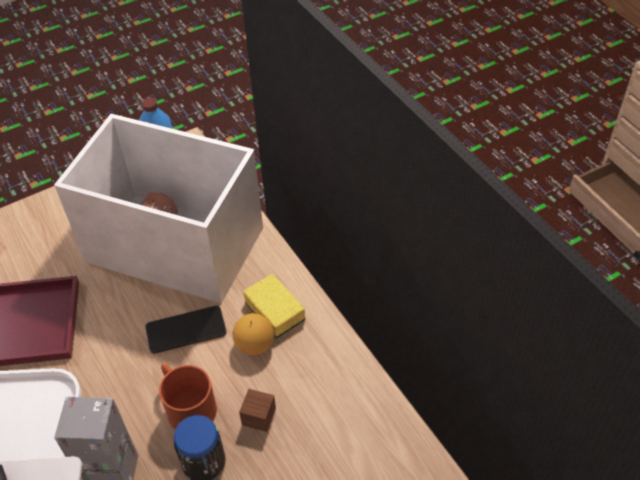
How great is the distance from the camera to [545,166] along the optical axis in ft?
9.792

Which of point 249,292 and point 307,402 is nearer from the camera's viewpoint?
point 307,402

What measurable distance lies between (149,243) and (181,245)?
7.2 centimetres

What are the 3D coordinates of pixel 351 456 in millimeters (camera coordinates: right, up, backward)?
(52, -356, -1354)

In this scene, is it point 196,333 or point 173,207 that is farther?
point 173,207

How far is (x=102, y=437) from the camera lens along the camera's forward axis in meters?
1.177

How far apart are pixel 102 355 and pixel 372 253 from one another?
22.33 inches

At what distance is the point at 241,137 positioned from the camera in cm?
312.6

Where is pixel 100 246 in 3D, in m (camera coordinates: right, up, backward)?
(-0.417, -0.012, -1.566)

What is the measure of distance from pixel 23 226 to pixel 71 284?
0.202 meters

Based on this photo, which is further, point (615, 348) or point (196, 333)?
point (196, 333)

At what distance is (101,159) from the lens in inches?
62.12

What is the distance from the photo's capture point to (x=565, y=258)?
1094 millimetres

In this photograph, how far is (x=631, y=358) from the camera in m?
1.060

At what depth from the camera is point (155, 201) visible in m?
1.629

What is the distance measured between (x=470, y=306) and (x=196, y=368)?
0.473m

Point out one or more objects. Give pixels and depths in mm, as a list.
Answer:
- phone [185,329]: 1514 mm
- sponge [275,304]: 1509 mm

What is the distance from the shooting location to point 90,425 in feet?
3.903
